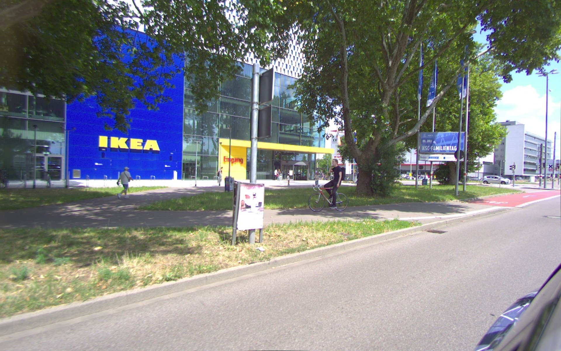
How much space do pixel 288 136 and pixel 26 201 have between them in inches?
1918

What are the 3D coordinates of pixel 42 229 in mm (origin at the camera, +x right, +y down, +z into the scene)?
(-5661, 1340, 7012)

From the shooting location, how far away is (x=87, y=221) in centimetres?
850

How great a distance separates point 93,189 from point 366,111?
712 inches

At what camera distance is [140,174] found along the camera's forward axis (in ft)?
101

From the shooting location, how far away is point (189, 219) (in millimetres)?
8939

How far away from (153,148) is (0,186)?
1313 centimetres

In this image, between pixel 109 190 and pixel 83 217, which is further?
pixel 109 190

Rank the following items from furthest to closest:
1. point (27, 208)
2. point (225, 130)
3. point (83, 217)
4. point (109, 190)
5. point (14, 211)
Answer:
point (225, 130) → point (109, 190) → point (27, 208) → point (14, 211) → point (83, 217)

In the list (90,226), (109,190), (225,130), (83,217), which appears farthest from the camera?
(225,130)

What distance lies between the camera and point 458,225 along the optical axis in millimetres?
8592

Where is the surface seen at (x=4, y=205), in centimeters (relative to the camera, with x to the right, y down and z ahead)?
(-1161, 136, 1239)

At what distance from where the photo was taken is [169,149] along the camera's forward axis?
3272 cm

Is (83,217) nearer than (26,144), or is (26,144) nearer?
(83,217)

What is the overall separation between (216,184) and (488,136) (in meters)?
31.9

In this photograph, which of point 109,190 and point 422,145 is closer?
point 109,190

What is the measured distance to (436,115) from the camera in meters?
27.1

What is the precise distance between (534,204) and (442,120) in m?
13.8

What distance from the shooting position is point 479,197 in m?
18.3

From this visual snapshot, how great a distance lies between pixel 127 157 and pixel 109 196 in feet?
48.9

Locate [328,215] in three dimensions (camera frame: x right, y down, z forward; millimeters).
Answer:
(1719, 1376, 9559)

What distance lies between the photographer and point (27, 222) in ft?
27.8

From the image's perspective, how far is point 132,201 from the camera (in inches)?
572
